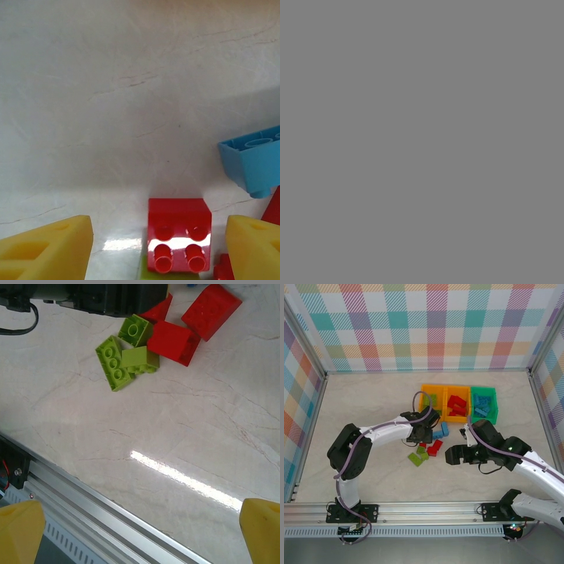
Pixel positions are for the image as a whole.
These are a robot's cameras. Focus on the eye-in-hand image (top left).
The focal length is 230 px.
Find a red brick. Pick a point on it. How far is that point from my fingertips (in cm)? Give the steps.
Where the fingertips would meet: at (158, 227), depth ≈ 9.3 cm
Red brick: at (179, 231), depth ≈ 11.0 cm
Ahead = object depth - fingertip depth = 11.0 - 9.3 = 1.7 cm
Right of the fingertips ≈ 1.0 cm
Down from the fingertips ≈ 0.9 cm
Distance = √(ahead² + right² + down²) = √(1.7² + 1.0² + 0.9²) = 2.2 cm
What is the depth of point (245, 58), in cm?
12.1
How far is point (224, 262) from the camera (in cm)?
13.2
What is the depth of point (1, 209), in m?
0.128
